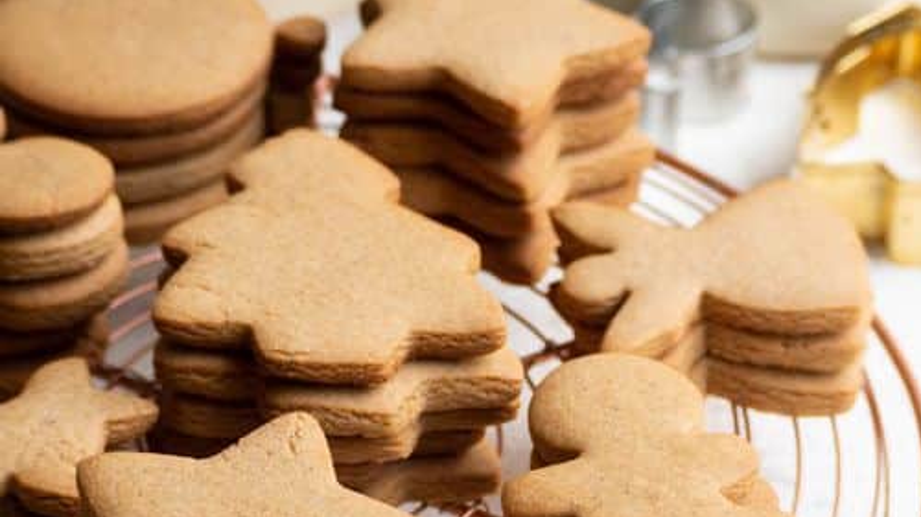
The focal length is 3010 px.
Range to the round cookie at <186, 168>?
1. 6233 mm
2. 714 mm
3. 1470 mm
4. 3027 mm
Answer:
2. 714 mm
